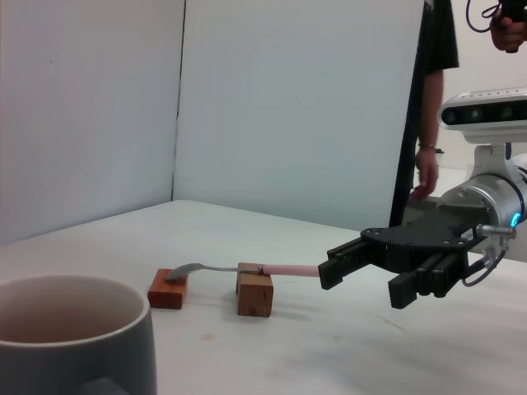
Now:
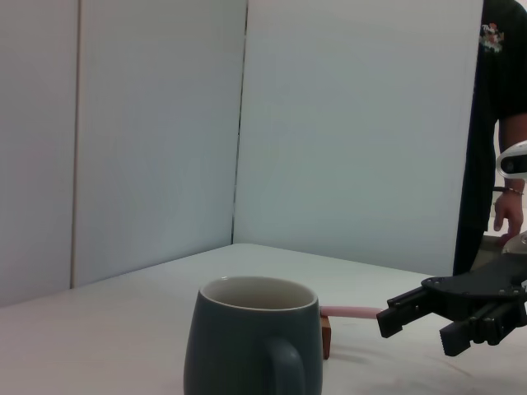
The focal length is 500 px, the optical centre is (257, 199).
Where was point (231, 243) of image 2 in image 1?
[171, 199]
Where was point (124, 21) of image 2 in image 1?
out of view
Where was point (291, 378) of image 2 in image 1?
moved
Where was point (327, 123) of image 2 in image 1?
[270, 77]
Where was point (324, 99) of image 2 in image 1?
[268, 51]
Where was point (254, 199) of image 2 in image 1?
[194, 155]
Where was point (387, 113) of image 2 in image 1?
[331, 68]
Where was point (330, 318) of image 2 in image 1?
[272, 276]
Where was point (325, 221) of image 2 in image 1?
[267, 179]
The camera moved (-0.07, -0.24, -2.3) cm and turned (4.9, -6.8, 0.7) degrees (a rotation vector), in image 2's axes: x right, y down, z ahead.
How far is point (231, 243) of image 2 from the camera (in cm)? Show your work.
In image 1: (171, 199)
Lens distortion: small
Without the rotation = (171, 199) rotated by (-4.9, 6.8, -0.7) degrees = (231, 242)
Parallax in y = 242 − 243 = -1 px, too small to triangulate
Depth by eye ≈ 95.6 cm
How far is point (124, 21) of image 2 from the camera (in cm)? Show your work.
In image 1: out of view, so can't triangulate
Depth by eye ≈ 61.9 cm
